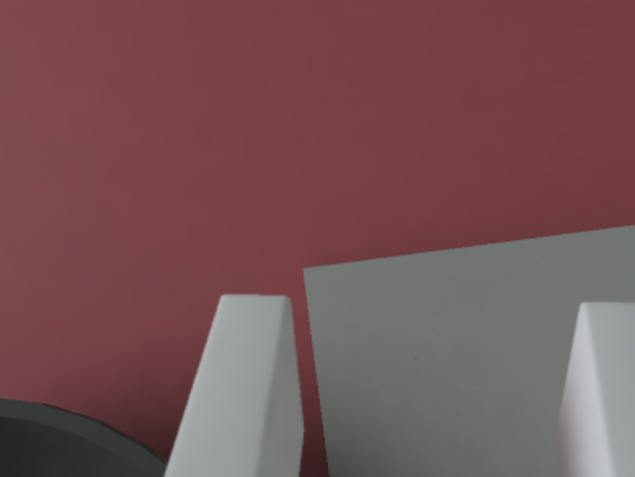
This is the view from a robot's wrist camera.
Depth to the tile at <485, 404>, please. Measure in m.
0.182 m.
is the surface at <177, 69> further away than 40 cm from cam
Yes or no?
no
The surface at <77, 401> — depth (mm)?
Its depth is about 196 mm.
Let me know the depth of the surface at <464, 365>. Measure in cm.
The camera is 18.2 cm from the surface at <464, 365>.
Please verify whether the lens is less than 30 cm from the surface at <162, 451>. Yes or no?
yes
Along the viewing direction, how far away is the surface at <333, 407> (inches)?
7.3 in.
